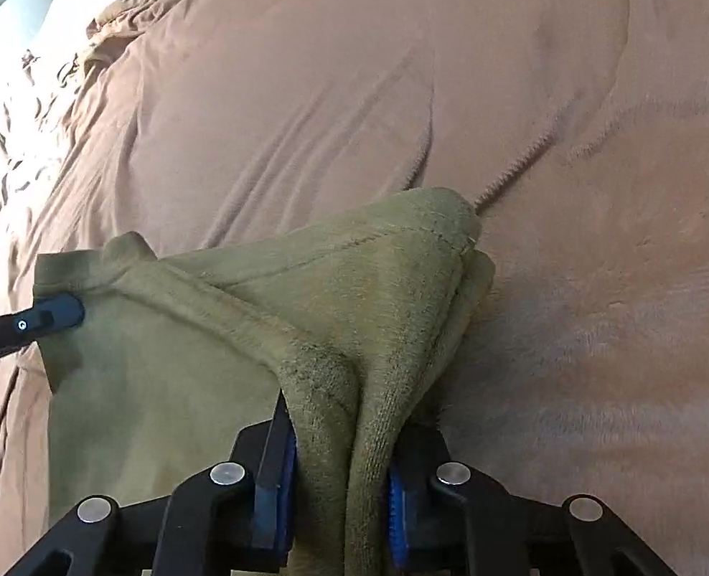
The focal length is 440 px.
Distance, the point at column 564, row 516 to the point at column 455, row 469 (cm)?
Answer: 2.4 centimetres
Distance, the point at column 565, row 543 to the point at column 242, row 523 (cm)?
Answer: 5.9 centimetres
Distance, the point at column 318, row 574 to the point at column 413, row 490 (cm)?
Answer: 3.2 centimetres
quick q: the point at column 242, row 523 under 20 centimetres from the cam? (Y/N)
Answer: Y
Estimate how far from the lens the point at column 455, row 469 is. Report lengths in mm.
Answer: 84 millimetres
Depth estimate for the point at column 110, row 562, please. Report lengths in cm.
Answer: 6.1 centimetres
